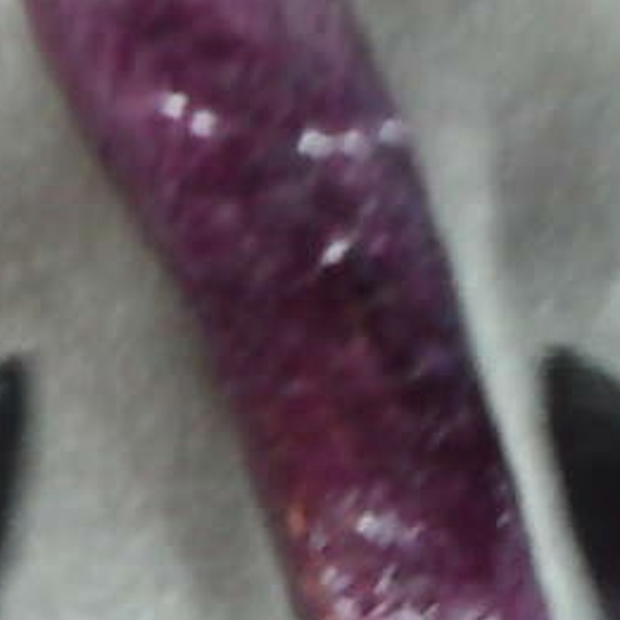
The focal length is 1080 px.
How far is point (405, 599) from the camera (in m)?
0.13
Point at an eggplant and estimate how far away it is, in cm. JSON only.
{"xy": [269, 238], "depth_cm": 13.0}
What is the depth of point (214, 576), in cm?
15.9
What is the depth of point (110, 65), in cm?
13.3
